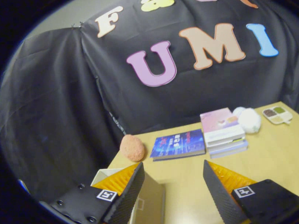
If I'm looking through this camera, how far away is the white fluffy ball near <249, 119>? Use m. 0.385 m
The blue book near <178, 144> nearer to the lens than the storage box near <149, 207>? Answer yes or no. no
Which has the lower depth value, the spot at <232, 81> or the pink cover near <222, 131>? the pink cover near <222, 131>
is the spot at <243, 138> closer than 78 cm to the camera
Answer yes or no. yes
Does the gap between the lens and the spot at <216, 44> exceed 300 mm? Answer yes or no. yes
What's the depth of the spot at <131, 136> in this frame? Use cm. 69.4 cm
